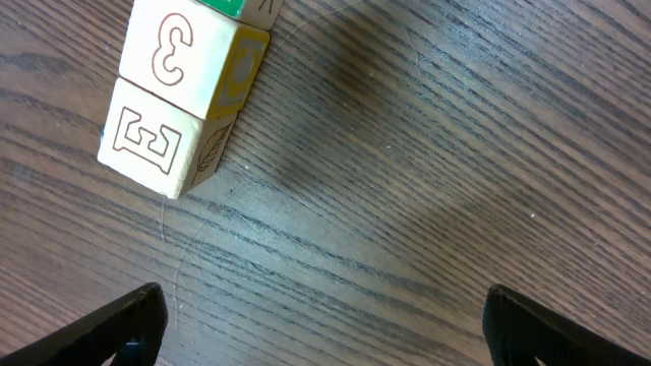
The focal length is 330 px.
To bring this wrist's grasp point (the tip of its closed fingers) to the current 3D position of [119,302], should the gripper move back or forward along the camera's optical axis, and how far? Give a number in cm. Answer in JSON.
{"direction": "back", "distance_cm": 1.7}

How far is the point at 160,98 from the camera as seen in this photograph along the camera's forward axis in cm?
9.9

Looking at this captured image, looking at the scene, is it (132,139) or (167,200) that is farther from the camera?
(167,200)

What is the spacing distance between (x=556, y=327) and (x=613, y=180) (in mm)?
79

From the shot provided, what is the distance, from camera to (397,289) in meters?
0.14

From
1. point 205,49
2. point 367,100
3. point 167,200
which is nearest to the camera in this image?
point 205,49

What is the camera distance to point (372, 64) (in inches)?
4.53

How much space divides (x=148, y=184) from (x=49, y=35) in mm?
80

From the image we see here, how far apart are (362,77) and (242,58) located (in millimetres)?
42

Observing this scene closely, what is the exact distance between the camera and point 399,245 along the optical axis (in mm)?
135

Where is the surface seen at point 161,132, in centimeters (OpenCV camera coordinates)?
(-5.0, -1.5, 10.2)

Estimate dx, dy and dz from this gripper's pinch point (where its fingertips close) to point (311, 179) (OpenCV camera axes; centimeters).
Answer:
(-0.4, -3.6, 3.7)

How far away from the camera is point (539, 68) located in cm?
10.8

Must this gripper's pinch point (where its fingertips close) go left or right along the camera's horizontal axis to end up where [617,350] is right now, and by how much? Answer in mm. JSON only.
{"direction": "right", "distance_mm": 54}

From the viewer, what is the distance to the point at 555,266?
0.13 meters

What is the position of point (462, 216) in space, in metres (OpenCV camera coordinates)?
(0.054, 0.013, 0.127)

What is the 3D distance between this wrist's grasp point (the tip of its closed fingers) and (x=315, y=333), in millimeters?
71

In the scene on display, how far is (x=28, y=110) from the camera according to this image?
141 millimetres

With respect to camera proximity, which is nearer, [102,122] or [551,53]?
[551,53]

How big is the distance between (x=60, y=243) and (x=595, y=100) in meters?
0.23

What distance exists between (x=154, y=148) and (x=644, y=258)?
0.18 metres

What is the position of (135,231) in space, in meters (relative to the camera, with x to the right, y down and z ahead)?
(-0.087, 0.023, 0.153)

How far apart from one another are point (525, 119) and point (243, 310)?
0.471ft

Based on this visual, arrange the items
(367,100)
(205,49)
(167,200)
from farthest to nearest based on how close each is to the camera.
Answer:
(167,200) → (367,100) → (205,49)

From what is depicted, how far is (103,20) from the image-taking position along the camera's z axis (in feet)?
0.41

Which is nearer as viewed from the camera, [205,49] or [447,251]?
[205,49]

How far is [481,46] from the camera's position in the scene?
0.11m
